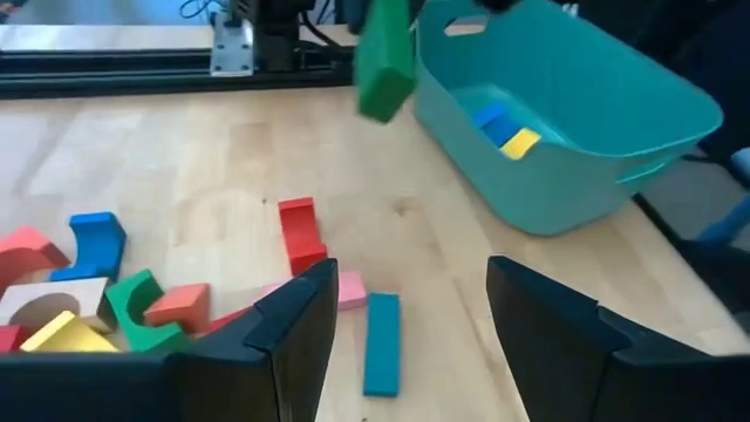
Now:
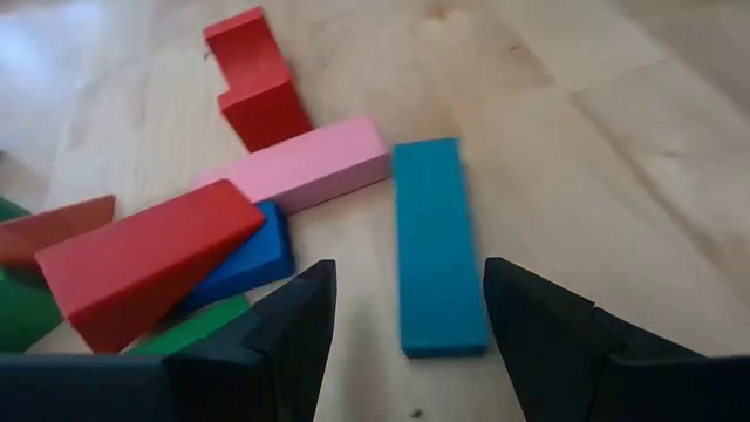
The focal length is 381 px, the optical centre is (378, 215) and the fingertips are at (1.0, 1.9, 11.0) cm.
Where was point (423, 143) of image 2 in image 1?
[384, 295]
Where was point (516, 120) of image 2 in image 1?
[427, 287]
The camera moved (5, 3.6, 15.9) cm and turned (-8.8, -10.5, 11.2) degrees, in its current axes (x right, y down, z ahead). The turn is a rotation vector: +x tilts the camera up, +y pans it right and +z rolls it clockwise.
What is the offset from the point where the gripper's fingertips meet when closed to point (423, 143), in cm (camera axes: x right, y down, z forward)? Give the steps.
Same point in image 1: (384, 295)
Lens distortion: small
With the camera's turn undone = (384, 295) rotated by (8.8, 10.5, -11.2) degrees = (464, 227)
Shift in y = 227 - 143 = 84 px
Pixels from centre = 227 - 215 = 12 px
Depth = (focal length * move down - pixels from centre * move ahead) / shift = (381 * 3.6 - 12 * 15.9) / 84 = (1371.6 - 190.8) / 84 = 1180.8 / 84 = 14.1 cm
Right of the camera = (x - centre x) * depth / focal length = (423 - 378) * 14.1 / 381 = 1.7 cm
Down from the camera = (y - centre y) * depth / focal length = (143 - 215) * 14.1 / 381 = -2.7 cm
From the fingertips = (right, down, depth) - fingertips = (1.7, -2.7, 14.1) - (1.0, 1.9, 11.0) = (0.7, -4.6, 3.1) cm
Between the fingers? no
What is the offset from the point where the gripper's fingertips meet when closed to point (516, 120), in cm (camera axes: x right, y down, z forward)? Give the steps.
Same point in image 1: (427, 287)
Lens distortion: small
With the camera's turn undone = (427, 287) rotated by (8.8, 10.5, -11.2) degrees = (507, 212)
Shift in y = 212 - 120 = 92 px
Pixels from centre = 212 - 215 = -3 px
Depth = (focal length * move down - pixels from centre * move ahead) / shift = (381 * 3.6 - (-3) * 15.9) / 92 = (1371.6 - (-47.7)) / 92 = 1419.3 / 92 = 15.4 cm
Right of the camera = (x - centre x) * depth / focal length = (516 - 378) * 15.4 / 381 = 5.6 cm
Down from the camera = (y - centre y) * depth / focal length = (120 - 215) * 15.4 / 381 = -3.8 cm
From the fingertips = (right, down, depth) - fingertips = (5.6, -3.8, 15.4) - (1.0, 1.9, 11.0) = (4.6, -5.7, 4.4) cm
Between the fingers? no
